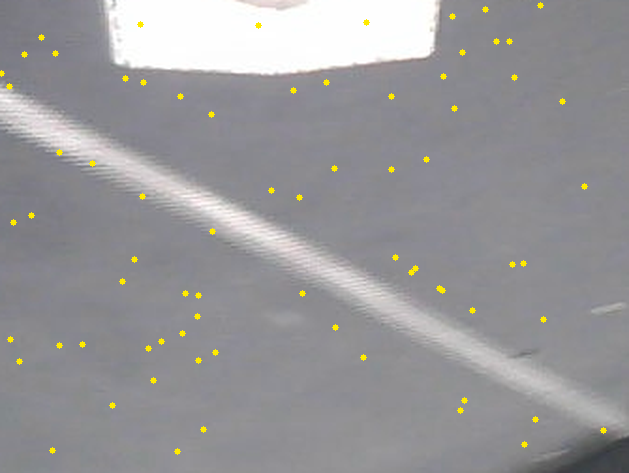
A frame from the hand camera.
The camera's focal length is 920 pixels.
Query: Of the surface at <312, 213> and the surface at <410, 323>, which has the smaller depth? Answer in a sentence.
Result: The surface at <312, 213> is closer to the camera.
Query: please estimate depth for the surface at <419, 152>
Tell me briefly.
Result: 65.1 centimetres.
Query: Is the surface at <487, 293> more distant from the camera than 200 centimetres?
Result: no
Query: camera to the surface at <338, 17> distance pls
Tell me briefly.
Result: 16.4 centimetres or so.
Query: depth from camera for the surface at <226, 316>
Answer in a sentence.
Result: Its depth is about 78.1 centimetres.
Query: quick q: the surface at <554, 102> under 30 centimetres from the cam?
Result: no
